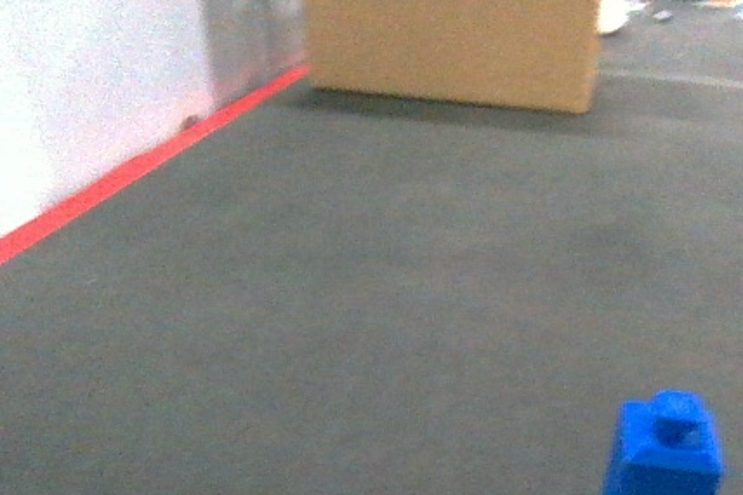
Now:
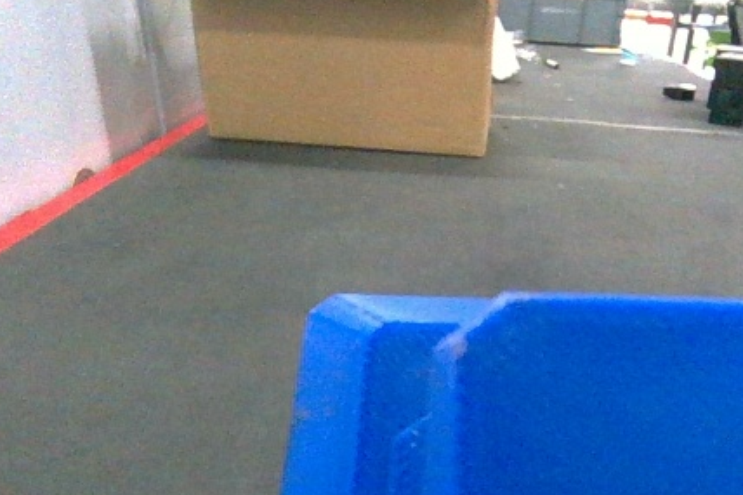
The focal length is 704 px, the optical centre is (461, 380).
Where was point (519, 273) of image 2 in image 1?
[617, 236]
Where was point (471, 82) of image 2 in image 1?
[575, 37]
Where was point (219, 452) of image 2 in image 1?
[306, 400]
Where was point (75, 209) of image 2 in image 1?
[180, 156]
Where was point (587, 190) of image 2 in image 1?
[693, 152]
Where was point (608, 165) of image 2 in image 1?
[717, 126]
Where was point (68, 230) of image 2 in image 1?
[173, 175]
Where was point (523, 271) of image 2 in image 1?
[620, 235]
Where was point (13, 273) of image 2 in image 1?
[121, 215]
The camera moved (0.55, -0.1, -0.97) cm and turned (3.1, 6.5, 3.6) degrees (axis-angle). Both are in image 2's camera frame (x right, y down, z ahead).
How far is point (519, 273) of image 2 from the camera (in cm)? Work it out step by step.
In image 1: (617, 236)
Lens distortion: small
Without the rotation = (617, 236) rotated by (-3.1, -6.5, -3.6) degrees = (526, 271)
Shift in x = 526 - 519 = 7 px, too small to triangulate
Depth by eye ~ 74.6 cm
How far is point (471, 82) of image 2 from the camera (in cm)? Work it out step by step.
In image 1: (575, 37)
Lens distortion: small
Without the rotation = (575, 37) rotated by (-3.1, -6.5, -3.6) degrees = (473, 82)
Shift in x = 473 - 471 = 2 px, too small to triangulate
Depth by eye ~ 109.3 cm
